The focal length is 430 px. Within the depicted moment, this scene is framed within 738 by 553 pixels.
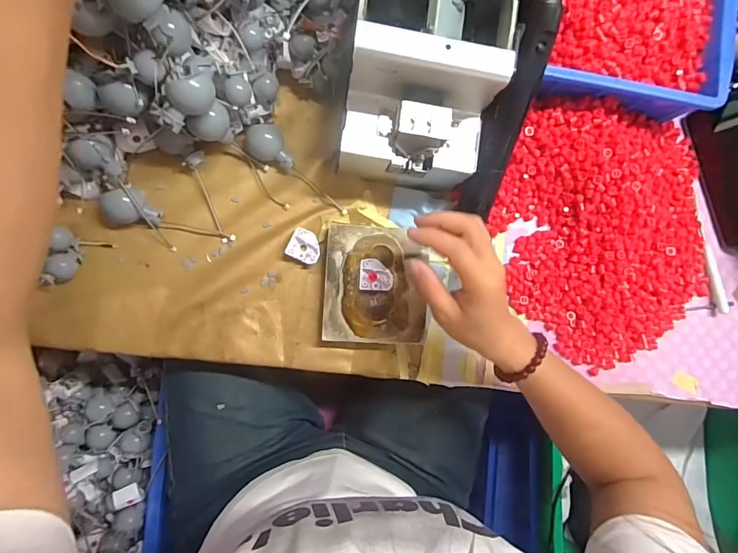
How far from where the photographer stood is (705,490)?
0.844 meters

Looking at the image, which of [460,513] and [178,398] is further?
[178,398]

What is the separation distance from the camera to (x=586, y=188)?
450 millimetres

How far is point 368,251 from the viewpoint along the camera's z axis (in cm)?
42.1

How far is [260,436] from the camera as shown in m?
0.510

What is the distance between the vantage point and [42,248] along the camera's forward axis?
221 mm

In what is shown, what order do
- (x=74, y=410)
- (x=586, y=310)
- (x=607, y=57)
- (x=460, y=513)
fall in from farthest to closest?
(x=74, y=410), (x=586, y=310), (x=607, y=57), (x=460, y=513)

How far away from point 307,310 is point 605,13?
1.362 feet

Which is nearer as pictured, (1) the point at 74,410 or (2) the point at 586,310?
(2) the point at 586,310

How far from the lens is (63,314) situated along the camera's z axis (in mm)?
419

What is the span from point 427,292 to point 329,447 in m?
0.284

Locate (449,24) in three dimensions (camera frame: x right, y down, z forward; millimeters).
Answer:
(65, -203, 344)

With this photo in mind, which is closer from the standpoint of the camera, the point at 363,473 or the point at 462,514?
the point at 462,514

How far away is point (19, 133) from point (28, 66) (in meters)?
0.028

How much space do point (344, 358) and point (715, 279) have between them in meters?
0.439

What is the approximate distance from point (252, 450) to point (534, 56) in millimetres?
502

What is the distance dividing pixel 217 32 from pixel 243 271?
21.9cm

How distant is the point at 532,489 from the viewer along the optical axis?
812 mm

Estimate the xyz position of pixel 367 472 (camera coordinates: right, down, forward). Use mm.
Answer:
(-2, 225, 492)

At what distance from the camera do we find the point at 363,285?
1.374 feet

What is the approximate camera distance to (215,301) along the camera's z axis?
436 mm

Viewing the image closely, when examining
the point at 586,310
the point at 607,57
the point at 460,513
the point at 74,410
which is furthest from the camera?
the point at 74,410

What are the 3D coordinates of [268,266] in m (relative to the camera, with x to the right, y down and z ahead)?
(-0.103, -0.010, 0.440)
